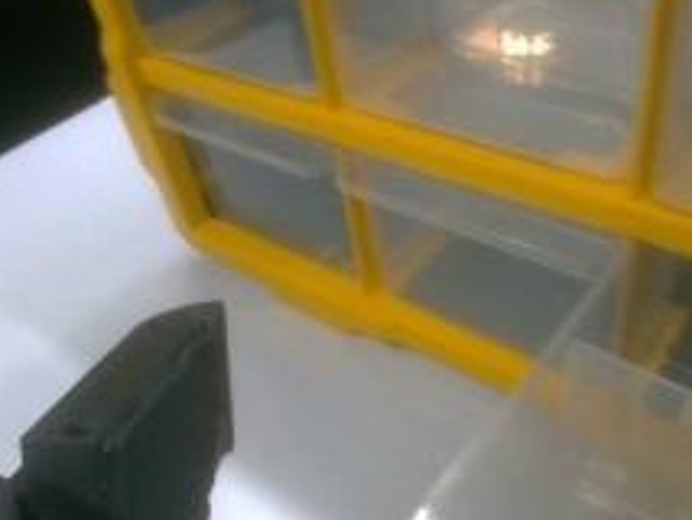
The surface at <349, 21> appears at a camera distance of 24.8 cm.
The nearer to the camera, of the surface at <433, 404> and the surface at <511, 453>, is the surface at <511, 453>.
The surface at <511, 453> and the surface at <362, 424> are 12.6 cm apart.
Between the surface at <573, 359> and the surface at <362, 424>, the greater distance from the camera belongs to the surface at <362, 424>.
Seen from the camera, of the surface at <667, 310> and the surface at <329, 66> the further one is the surface at <329, 66>.
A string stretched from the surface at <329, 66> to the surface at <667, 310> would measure 14.6 cm.
